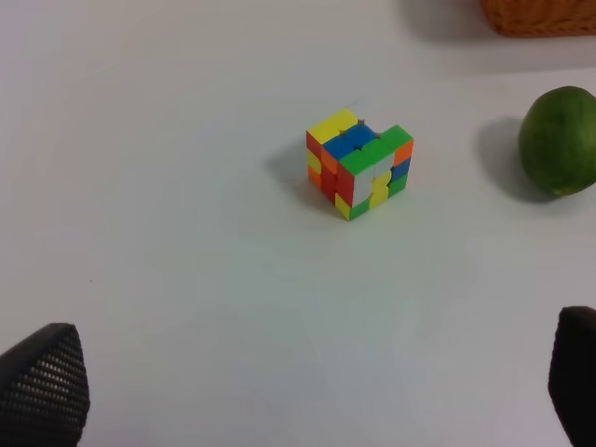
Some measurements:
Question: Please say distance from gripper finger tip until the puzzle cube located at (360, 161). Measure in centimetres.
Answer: 20.0 cm

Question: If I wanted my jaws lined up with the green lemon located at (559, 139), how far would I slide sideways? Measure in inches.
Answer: right 5.6 in

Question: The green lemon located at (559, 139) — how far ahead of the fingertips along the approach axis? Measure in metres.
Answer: 0.209 m

